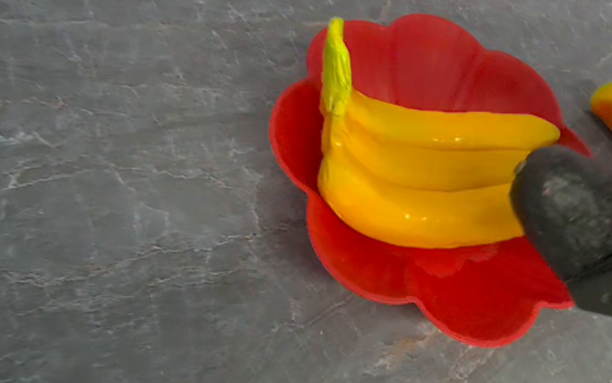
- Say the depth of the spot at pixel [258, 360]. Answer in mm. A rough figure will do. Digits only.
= 310
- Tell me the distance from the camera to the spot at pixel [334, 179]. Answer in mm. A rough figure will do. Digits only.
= 307
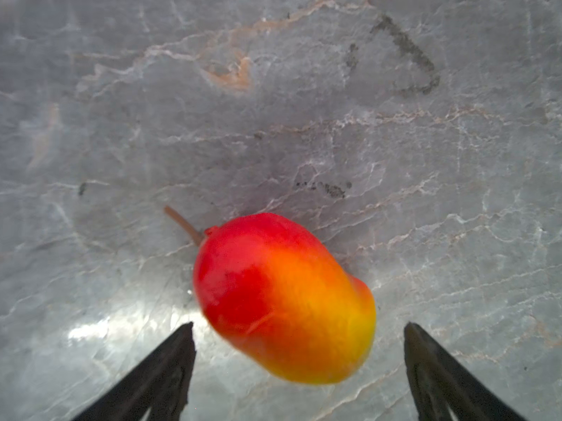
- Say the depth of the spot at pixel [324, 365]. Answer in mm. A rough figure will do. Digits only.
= 87
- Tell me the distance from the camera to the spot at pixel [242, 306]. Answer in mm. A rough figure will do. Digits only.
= 80
